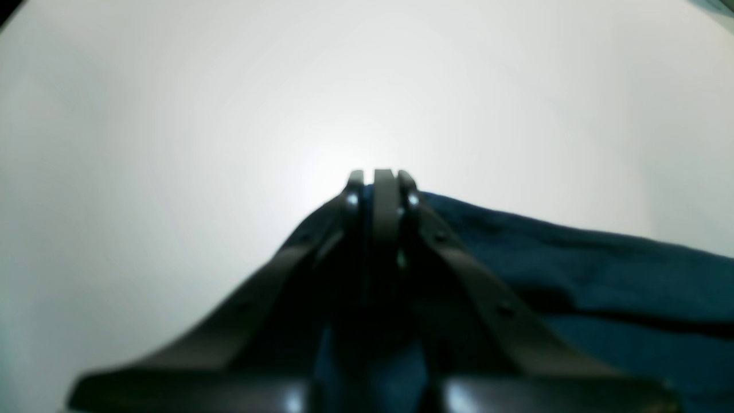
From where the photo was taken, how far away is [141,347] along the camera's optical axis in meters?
0.169

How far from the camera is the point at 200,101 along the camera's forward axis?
0.799 ft

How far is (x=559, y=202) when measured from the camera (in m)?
0.232

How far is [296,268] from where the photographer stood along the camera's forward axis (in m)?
0.074

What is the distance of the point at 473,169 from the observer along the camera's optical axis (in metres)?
0.237

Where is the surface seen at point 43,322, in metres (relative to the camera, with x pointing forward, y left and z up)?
(0.170, 0.184, -0.063)

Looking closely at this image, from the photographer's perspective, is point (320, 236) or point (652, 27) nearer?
point (320, 236)

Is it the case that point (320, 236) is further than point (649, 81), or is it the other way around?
point (649, 81)

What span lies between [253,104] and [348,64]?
90 mm

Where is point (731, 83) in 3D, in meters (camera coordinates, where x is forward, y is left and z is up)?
(0.310, -0.368, 0.130)

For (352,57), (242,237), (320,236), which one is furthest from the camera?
(352,57)

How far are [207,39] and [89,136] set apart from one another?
0.124 metres

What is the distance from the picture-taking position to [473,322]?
2.53 inches

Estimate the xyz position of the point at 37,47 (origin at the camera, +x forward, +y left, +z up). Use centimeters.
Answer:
(24.8, 27.5, 13.3)

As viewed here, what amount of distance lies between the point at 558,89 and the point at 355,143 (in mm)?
197

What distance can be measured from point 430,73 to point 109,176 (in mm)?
261

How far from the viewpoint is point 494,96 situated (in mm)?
272

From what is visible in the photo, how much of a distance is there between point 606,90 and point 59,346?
447mm

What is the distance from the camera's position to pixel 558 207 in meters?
0.230

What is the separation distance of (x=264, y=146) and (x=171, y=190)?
69mm

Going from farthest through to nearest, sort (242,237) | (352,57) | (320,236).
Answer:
(352,57) > (242,237) > (320,236)

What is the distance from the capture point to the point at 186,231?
19.8cm
